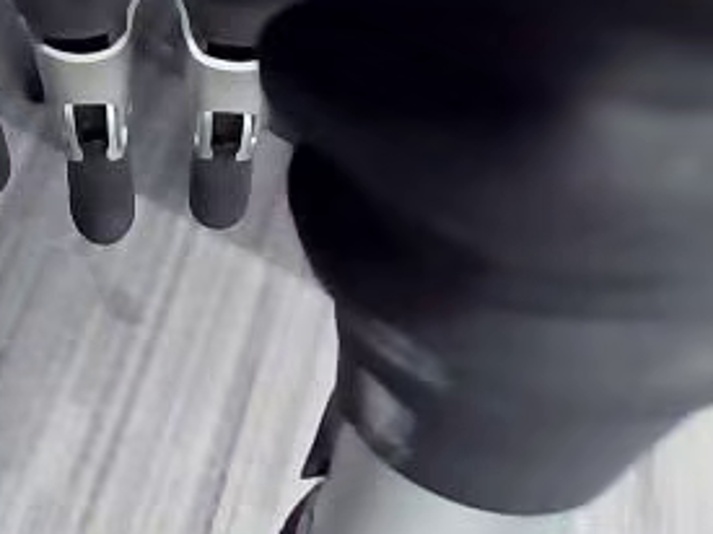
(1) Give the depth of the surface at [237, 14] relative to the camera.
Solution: 14.0 cm.
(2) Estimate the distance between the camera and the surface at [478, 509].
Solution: 8.1 cm.
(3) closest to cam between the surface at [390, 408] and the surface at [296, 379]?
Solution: The surface at [390, 408].
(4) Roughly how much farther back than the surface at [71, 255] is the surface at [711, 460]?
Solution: 33.5 cm.
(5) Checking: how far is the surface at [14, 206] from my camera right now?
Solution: 59.7 cm.
